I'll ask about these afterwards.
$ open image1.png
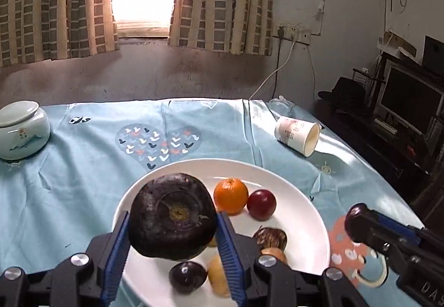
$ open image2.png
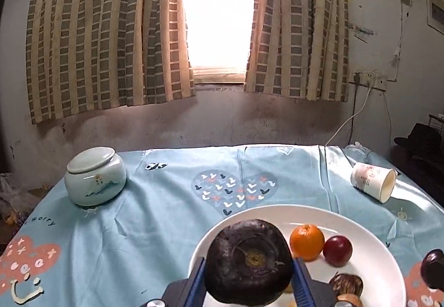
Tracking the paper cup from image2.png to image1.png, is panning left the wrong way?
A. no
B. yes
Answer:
A
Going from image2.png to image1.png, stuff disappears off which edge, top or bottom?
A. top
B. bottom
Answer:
A
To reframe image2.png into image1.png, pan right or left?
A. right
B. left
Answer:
A
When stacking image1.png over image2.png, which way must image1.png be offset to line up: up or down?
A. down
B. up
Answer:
A
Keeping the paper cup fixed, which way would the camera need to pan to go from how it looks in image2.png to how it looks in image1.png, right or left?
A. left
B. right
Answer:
B
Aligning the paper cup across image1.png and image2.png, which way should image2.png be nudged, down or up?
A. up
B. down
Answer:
A
